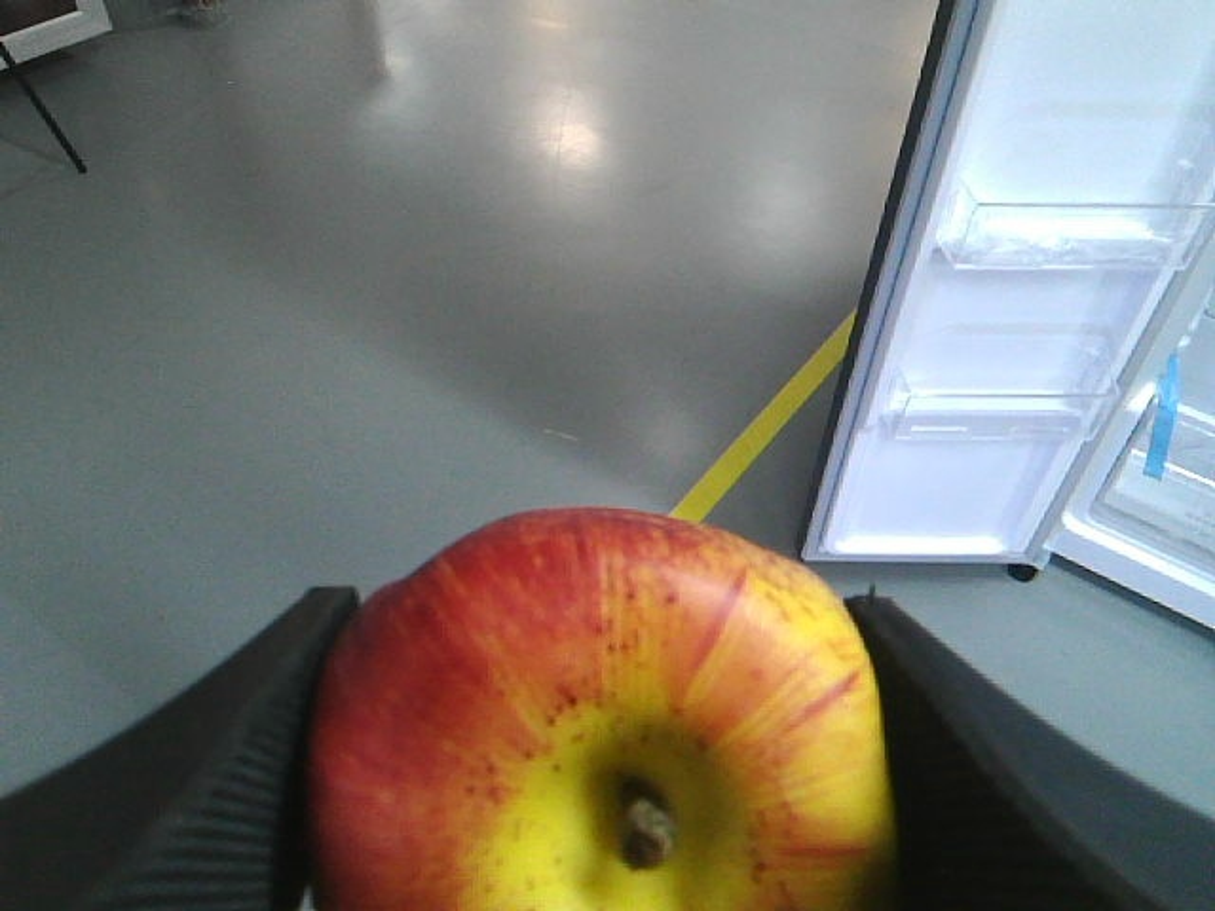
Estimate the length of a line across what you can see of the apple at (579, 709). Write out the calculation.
Real size ≈ 5.8 cm
Edge pixels: (314, 709), (878, 709)
Size in the image = 878 - 314 = 564 px
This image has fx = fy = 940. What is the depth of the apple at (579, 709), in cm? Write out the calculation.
Depth = focal length * real size / size in the image = 940 * 5.8 / 564 = 9.7 cm
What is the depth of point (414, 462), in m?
1.75
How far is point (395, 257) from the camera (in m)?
2.23
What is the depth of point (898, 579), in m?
1.56
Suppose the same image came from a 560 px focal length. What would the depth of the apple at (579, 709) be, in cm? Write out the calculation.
Depth = focal length * real size / size in the image = 560 * 5.8 / 564 = 5.8 cm
